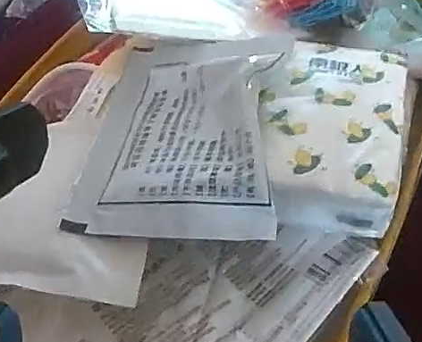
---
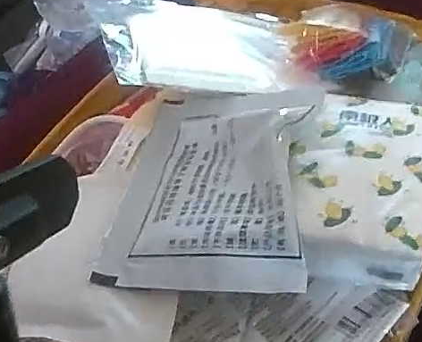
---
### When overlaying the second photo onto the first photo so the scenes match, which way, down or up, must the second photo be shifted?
Up

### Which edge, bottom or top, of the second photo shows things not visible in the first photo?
Top

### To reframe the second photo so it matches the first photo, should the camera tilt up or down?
Down

